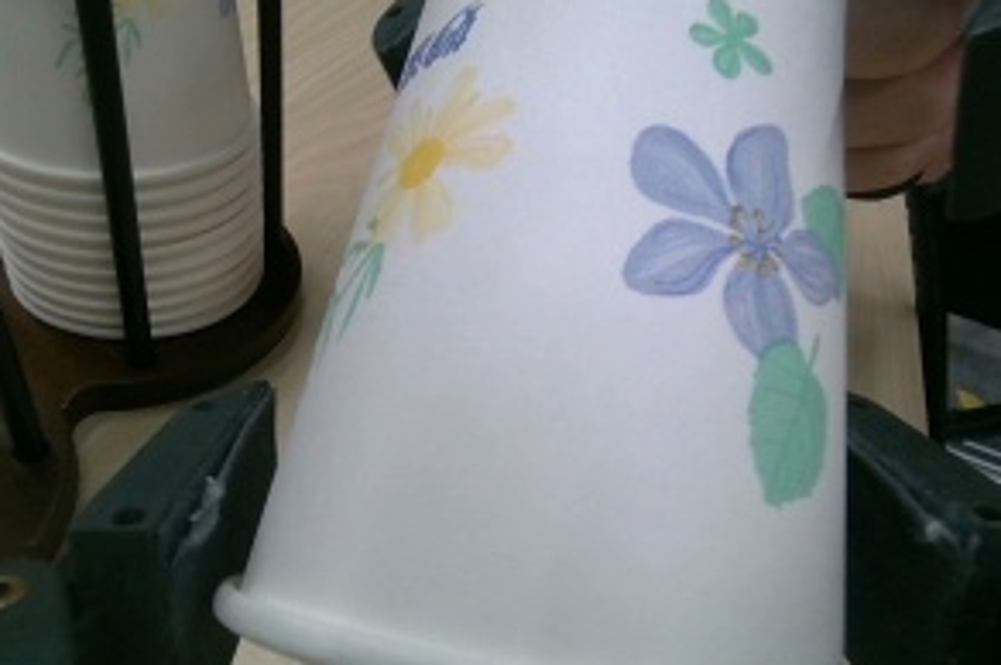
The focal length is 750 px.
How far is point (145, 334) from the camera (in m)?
0.195
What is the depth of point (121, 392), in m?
0.199
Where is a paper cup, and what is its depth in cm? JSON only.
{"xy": [581, 344], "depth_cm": 5.3}
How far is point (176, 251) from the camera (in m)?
0.192
